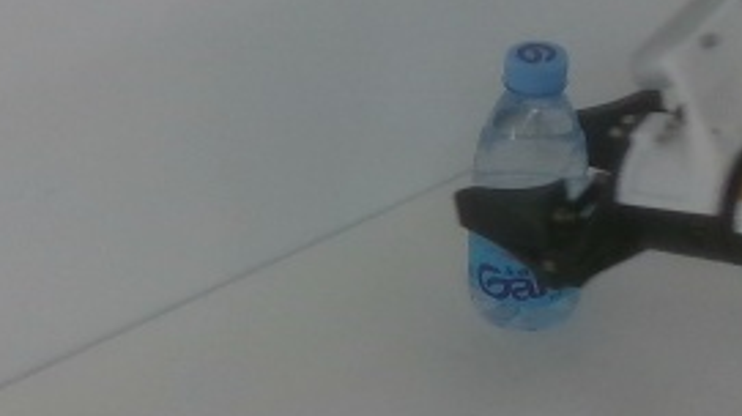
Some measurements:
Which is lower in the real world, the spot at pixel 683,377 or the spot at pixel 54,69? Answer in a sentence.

The one that's lower is the spot at pixel 683,377.

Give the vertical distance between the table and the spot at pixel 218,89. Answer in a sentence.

Measured up from the table, the spot at pixel 218,89 is at 13.2 cm.

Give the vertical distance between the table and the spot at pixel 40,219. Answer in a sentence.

Measured up from the table, the spot at pixel 40,219 is at 9.8 cm.

